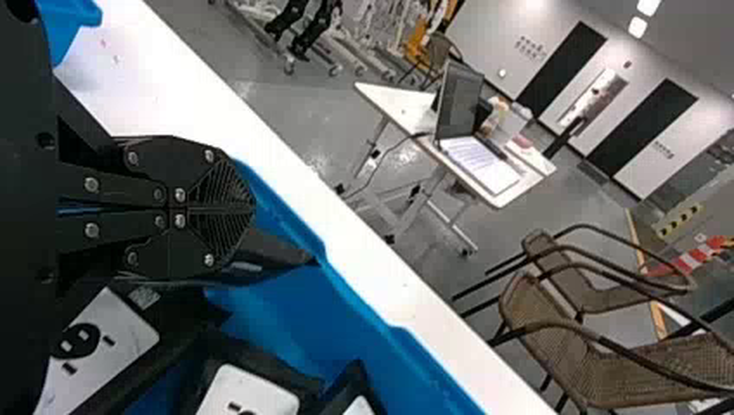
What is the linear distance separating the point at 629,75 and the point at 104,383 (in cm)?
813.9

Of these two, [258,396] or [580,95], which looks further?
[580,95]

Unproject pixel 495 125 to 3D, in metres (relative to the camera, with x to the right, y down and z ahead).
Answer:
(0.482, -0.315, 1.461)

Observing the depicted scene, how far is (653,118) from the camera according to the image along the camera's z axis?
646.0cm

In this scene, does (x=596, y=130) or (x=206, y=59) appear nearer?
(x=206, y=59)

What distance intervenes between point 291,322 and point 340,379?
63mm

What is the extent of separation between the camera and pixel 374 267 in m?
0.444

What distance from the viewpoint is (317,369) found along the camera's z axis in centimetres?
29.5

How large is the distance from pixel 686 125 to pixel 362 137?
6428mm

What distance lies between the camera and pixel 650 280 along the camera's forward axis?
52.69 inches

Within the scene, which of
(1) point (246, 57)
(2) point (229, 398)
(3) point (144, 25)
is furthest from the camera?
(1) point (246, 57)

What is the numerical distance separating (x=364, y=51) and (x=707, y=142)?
592.2cm

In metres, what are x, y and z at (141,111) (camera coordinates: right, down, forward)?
(-0.263, -0.108, 0.424)

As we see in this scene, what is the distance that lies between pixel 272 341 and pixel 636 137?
8068 millimetres

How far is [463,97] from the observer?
123.8 centimetres

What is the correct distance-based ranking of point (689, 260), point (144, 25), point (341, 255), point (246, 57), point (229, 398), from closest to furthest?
point (229, 398) < point (341, 255) < point (144, 25) < point (246, 57) < point (689, 260)

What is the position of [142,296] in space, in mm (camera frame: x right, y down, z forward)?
(-144, 57, 235)

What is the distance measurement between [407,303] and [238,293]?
19.4 cm

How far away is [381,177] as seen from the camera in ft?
8.430

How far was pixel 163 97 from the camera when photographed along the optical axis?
18.33 inches

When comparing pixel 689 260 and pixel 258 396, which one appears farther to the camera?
pixel 689 260

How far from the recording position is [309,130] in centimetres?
242.8

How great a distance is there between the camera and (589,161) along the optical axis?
710.7cm
